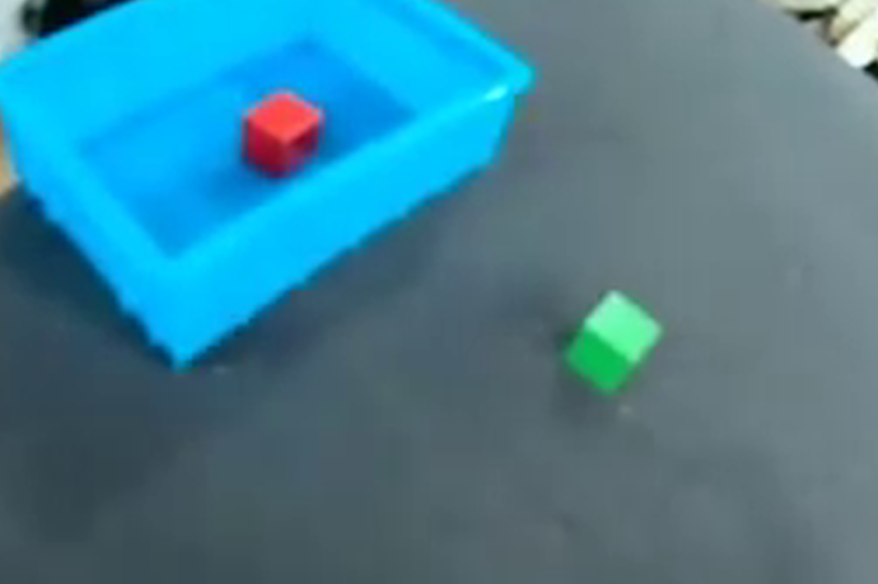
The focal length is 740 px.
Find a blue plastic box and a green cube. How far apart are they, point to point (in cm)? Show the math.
Blue plastic box: at (124, 110), depth ≈ 34.0 cm
Green cube: at (620, 330), depth ≈ 34.4 cm
Difference in the image plane ≈ 29.0 cm
Depth difference = 34.4 - 34.0 = 0.4 cm
Straight-line distance = √(difference in the image plane² + depth difference²) = √(29.0² + 0.4²) = 29.0 cm
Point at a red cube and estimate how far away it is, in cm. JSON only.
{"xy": [281, 127], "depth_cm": 34.1}
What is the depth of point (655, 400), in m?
0.37
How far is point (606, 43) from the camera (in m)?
0.54
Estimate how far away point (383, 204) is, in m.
0.34
